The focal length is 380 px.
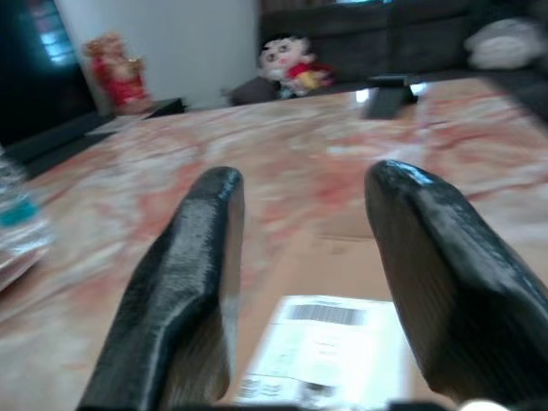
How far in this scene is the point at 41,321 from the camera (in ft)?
1.116

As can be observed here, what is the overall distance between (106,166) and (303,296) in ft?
1.910

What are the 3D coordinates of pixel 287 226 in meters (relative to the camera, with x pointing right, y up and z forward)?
(0.014, -0.022, 0.404)

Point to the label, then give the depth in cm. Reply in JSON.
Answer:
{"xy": [327, 347], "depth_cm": 24.4}

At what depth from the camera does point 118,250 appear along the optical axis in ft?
1.398

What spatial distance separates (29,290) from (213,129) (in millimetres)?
514

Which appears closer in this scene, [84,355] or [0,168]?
[84,355]

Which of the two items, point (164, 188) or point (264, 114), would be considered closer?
point (164, 188)

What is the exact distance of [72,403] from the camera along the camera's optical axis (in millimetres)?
256

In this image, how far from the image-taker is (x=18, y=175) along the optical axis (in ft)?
1.445

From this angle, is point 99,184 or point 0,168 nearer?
point 0,168

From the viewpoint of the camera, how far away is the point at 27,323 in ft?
1.120

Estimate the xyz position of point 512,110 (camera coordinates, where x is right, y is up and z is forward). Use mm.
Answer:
(366, 146, 586)

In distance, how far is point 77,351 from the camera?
299mm

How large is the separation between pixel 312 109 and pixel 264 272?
1.808 feet

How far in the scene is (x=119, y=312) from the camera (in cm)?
6.1

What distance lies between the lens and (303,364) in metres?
0.237
